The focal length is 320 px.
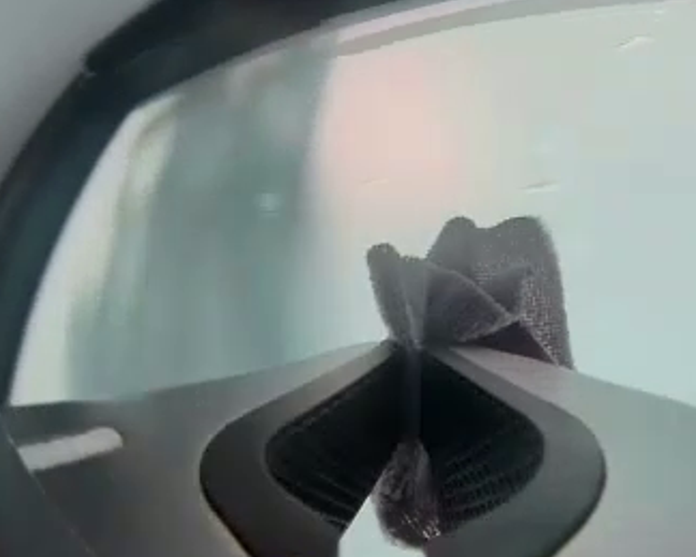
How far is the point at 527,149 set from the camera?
0.152m

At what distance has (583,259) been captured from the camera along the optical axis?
122mm

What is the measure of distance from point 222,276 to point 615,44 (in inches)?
12.99

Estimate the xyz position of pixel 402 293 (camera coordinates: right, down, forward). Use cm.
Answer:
(1.8, 0.5, 11.0)

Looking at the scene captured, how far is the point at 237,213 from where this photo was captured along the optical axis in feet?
0.793

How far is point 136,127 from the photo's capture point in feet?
1.452

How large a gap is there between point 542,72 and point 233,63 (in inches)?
15.55

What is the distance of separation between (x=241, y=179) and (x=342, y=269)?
0.135m

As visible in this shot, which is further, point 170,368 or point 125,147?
point 125,147

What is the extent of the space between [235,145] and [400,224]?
19.6 cm

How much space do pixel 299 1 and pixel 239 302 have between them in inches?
12.65

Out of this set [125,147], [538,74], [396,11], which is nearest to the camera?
[538,74]

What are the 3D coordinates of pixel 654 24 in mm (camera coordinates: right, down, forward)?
(235, -186, 129)

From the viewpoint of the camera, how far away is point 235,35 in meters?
0.331

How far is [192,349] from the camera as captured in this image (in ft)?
0.697

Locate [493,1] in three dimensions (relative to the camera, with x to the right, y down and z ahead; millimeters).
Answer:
(131, -262, 214)

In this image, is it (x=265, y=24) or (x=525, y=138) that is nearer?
(x=525, y=138)

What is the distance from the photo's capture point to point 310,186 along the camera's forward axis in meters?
0.217

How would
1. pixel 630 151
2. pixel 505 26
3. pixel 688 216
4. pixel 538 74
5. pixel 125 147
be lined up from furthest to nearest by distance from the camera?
pixel 125 147
pixel 505 26
pixel 538 74
pixel 630 151
pixel 688 216

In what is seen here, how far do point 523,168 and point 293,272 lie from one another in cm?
14.4

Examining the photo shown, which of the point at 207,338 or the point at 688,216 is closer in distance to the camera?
the point at 688,216

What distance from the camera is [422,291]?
110 mm

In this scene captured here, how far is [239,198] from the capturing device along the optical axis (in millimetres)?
247
